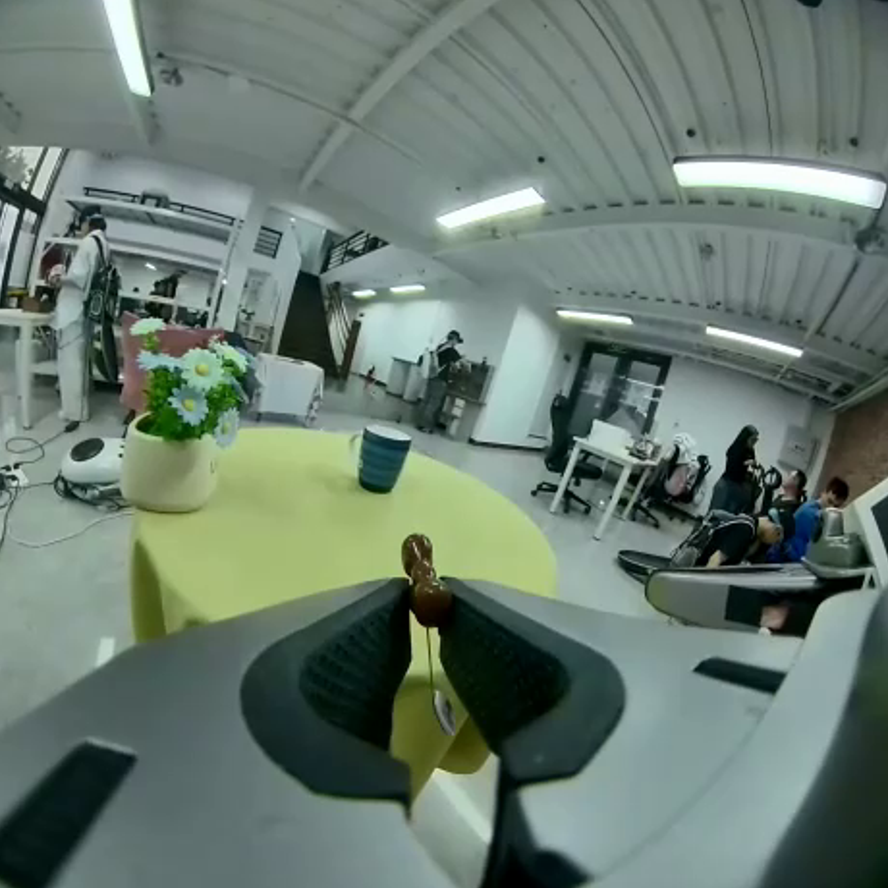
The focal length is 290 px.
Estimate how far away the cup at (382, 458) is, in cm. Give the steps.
Actual size ≈ 7.3 cm
Edge pixels: (359, 453), (404, 464)
Size in pixels = sqrt((404 - 359)^2 + (464 - 453)^2) = 46 px
Depth = focal length * actual size / size in pixels = 290 * 7.3 / 46 = 46.0 cm
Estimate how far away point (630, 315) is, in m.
3.693
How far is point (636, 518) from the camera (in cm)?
345.7
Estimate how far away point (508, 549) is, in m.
0.401
